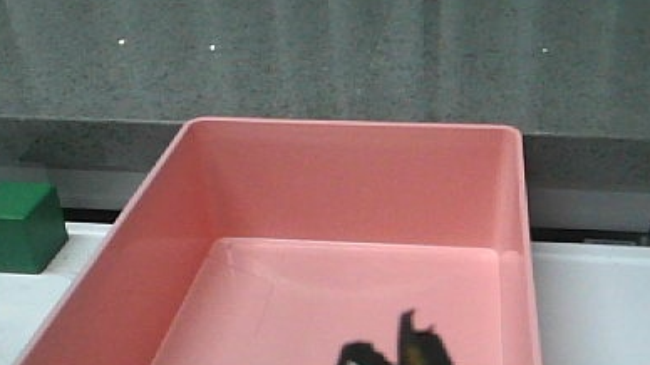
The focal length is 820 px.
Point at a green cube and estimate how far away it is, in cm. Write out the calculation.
Position in the image: (17, 233)
Endpoints: (14, 183), (14, 272)
Size in the image = 272 - 183 = 89 px
Physical size: about 6.6 cm
Distance = focal length * physical size / size in the image = 820 * 6.6 / 89 = 60.8 cm
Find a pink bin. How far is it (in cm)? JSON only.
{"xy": [277, 241], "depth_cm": 63.2}
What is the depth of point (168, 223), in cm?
54.4
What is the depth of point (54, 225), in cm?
62.5
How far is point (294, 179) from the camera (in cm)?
60.5
